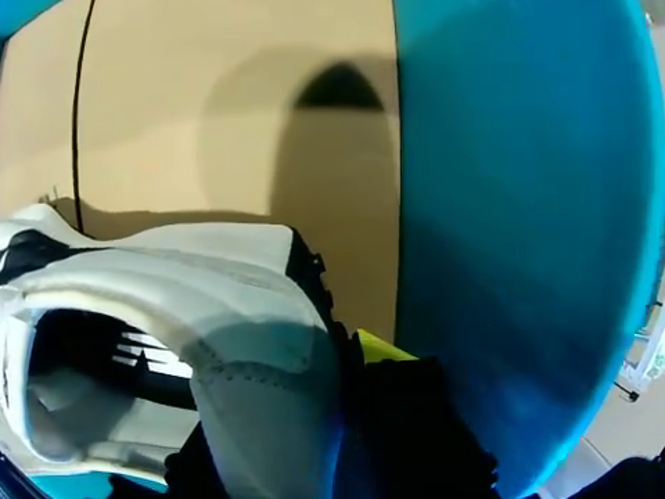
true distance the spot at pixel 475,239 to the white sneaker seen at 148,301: 107 mm.
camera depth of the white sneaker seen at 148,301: 74 mm.
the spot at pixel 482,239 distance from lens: 88 mm.
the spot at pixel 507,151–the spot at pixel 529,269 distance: 34 mm.
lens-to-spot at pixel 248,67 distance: 130 mm.
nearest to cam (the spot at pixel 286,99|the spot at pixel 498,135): The spot at pixel 498,135.
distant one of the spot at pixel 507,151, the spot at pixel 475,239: The spot at pixel 475,239.
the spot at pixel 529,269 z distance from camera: 66 mm.
